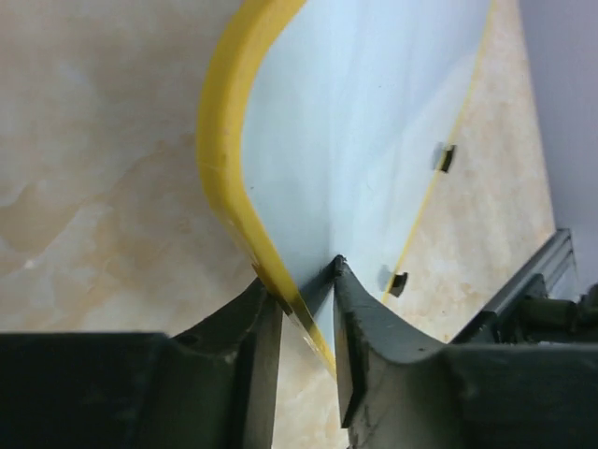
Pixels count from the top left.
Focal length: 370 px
Question: Estimate how far point column 300, row 180 lies from point column 191, row 124 in the physical scene.
Answer: 13.2 centimeters

Question: What's the range from the camera to point column 191, row 124?
Answer: 23.2 centimeters

Question: Is point column 300, row 180 located more distant from the camera compared to point column 577, row 273? (yes/no)
Answer: no

Question: Q: distance between point column 577, row 273 and point column 364, row 161?
Answer: 80.3 centimeters

Question: Tell me the distance from the viewpoint to point column 470, row 347.
Answer: 3.4 centimeters

Question: which is deeper point column 166, row 92 or point column 65, row 28
Answer: point column 166, row 92

